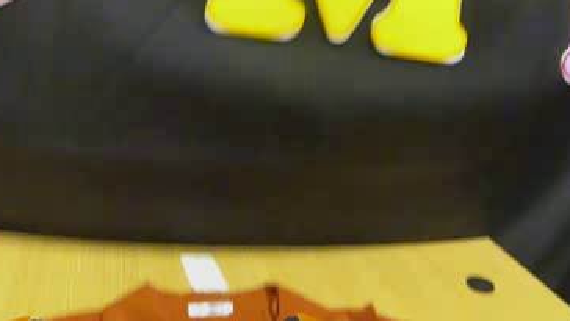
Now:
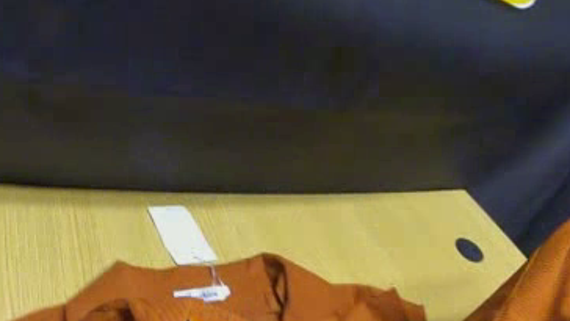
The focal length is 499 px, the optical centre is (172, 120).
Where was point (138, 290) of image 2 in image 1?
[159, 307]
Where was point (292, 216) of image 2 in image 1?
[303, 263]
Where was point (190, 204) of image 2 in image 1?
[216, 252]
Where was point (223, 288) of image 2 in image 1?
[228, 307]
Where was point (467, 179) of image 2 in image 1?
[490, 225]
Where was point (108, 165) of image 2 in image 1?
[145, 224]
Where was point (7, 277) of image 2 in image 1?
[65, 297]
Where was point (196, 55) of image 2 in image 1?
[189, 135]
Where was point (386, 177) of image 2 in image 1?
[391, 226]
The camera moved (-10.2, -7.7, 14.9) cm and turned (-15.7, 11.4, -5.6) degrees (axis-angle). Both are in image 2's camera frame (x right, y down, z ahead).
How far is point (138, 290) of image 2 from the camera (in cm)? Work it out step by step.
Match in image 1: (159, 307)
Lens distortion: too large to triangulate
Depth ≈ 37.5 cm
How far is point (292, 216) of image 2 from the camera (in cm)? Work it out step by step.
Match in image 1: (303, 263)
Lens distortion: too large to triangulate
Depth ≈ 53.3 cm
